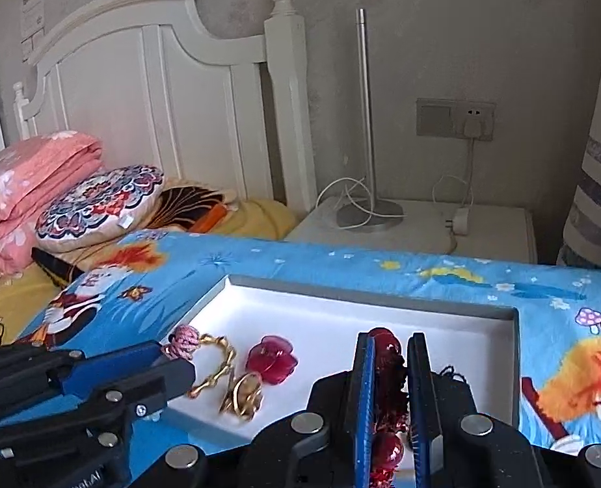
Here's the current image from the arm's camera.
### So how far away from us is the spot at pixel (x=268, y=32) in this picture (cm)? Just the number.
85.1

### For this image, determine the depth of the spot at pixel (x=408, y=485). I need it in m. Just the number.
0.201

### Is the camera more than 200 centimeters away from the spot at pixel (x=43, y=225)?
no

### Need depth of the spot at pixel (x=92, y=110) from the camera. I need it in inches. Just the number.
49.9

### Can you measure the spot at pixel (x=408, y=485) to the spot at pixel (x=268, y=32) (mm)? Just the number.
922

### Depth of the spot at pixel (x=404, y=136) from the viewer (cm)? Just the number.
90.2

